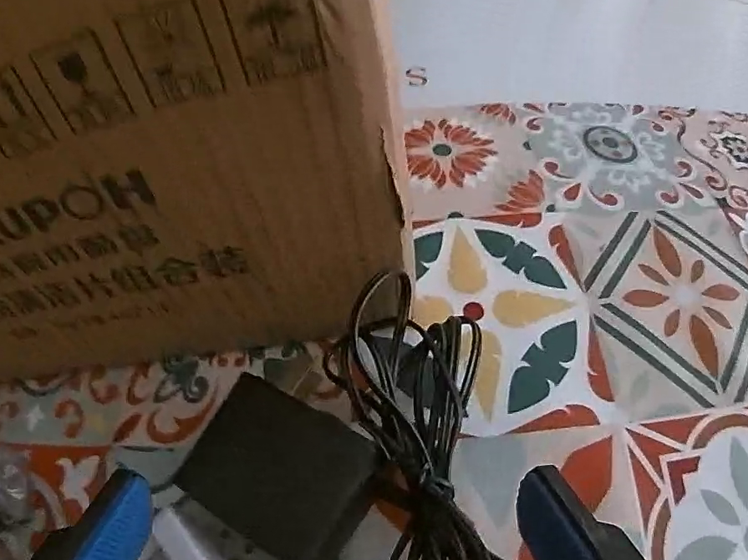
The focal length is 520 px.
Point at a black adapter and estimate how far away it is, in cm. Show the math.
Pixel: (276, 465)
Endpoints: (243, 535), (324, 413)
Size in the image = sqrt((324 - 243)^2 + (535 - 413)^2) = 146 px
Actual size: about 4.1 cm
Depth = focal length * actual size / size in the image = 520 * 4.1 / 146 = 14.6 cm
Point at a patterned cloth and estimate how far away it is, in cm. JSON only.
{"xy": [740, 321], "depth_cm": 16.0}
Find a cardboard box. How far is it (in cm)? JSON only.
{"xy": [132, 144], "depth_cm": 10.8}
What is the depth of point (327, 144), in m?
0.113
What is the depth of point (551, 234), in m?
0.200
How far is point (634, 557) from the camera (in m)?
0.072
